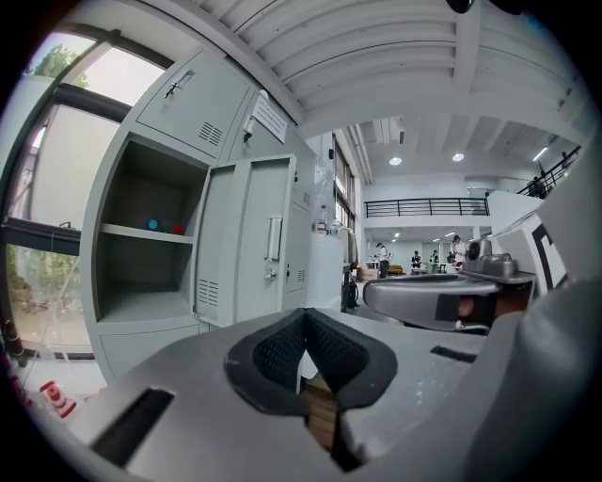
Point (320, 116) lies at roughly 1.354 metres from the camera.
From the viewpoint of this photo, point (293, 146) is 0.691 metres away.
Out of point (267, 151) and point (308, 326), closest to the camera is point (308, 326).
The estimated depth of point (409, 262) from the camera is 5.699 metres.
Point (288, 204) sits 0.286 metres from the camera.
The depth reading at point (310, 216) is 0.858 metres.
